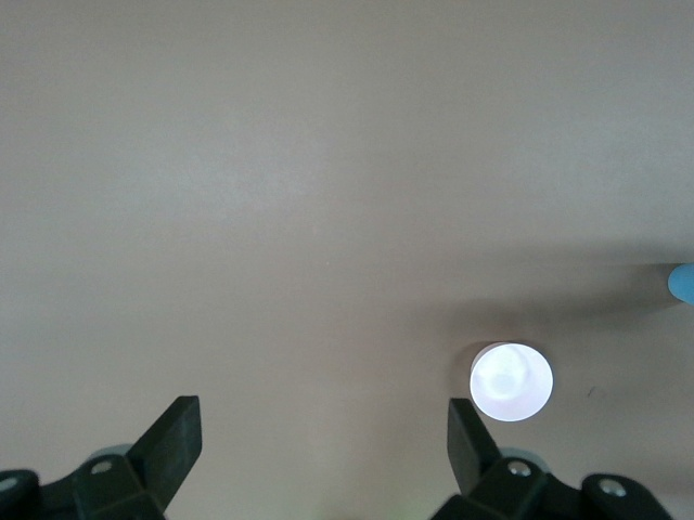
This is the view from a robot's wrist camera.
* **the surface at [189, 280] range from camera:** 65.2 cm.
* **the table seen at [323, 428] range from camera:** 67.3 cm.
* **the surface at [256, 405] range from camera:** 67.4 cm.
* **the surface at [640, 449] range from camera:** 65.2 cm.
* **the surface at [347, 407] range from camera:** 66.7 cm.
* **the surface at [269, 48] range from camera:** 60.0 cm.
